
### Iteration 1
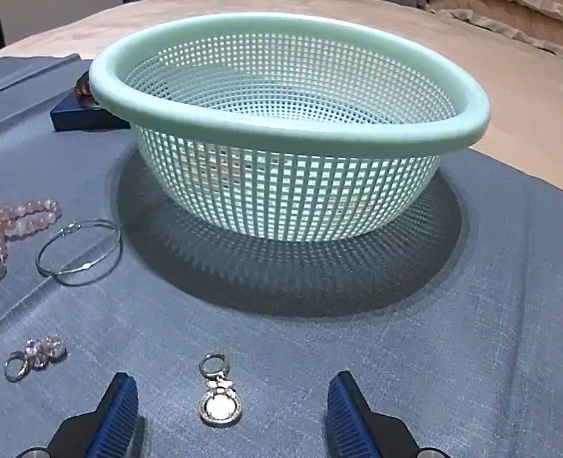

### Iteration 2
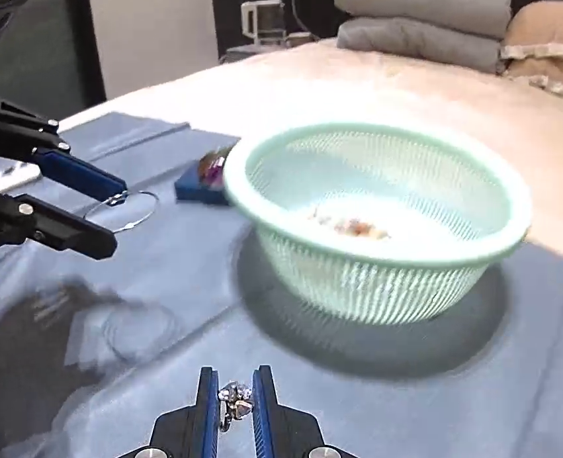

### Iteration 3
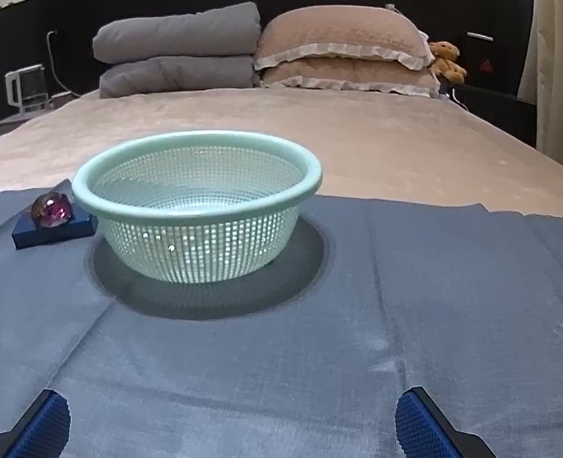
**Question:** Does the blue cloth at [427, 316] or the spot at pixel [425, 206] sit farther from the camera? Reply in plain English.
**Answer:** Comparing the spot at pixel [425, 206] and the blue cloth at [427, 316], the more distant object is the spot at pixel [425, 206].

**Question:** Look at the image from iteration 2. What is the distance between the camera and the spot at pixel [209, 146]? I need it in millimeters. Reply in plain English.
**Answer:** The range from the camera to the spot at pixel [209, 146] is 497 mm.

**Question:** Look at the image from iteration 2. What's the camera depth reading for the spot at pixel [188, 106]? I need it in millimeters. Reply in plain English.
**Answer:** In camera coordinates, the spot at pixel [188, 106] has a depth of 693 mm.

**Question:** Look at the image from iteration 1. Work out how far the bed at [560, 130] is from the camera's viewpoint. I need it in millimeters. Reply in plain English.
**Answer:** The bed at [560, 130] appears at a camera distance of 372 mm.

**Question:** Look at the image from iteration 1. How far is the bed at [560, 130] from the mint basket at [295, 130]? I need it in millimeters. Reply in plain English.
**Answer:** A straight line from the bed at [560, 130] to the mint basket at [295, 130] would be 412 mm long.

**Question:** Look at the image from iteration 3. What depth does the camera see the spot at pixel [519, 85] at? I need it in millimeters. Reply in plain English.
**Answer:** Relative to the camera, the spot at pixel [519, 85] sits at a depth of 1639 mm.

